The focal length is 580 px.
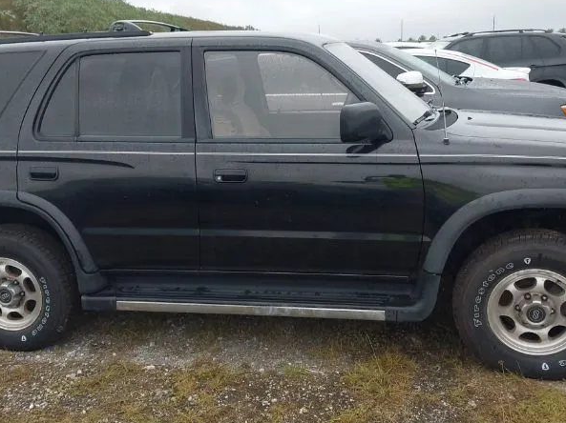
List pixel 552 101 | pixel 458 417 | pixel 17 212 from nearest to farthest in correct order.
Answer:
pixel 458 417 < pixel 17 212 < pixel 552 101

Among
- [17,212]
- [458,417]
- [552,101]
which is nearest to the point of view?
[458,417]

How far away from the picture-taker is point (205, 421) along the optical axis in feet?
9.55

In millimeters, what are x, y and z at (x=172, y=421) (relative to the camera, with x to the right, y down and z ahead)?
(-550, 1041, 2918)

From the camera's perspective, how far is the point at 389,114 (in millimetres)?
3157

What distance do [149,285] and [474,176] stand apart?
196 centimetres

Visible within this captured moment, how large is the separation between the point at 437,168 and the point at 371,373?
3.87ft

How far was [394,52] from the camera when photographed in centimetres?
698

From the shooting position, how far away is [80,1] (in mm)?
23963

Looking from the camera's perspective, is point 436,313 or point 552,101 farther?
point 552,101

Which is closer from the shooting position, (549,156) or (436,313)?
(549,156)

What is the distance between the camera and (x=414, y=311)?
3170 millimetres

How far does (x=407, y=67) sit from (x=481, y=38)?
5.84 metres

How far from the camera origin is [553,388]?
3111 mm

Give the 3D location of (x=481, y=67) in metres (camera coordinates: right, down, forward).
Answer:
(2.95, -2.15, 8.66)

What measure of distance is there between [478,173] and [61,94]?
7.89 ft

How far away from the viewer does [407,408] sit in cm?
299

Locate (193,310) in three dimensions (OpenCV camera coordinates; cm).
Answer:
(-52, 57, 338)

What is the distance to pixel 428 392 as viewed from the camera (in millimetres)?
3115

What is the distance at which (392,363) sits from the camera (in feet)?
11.0

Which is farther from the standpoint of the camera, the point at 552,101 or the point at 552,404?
the point at 552,101

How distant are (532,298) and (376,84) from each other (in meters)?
1.43

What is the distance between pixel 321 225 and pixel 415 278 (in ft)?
2.04
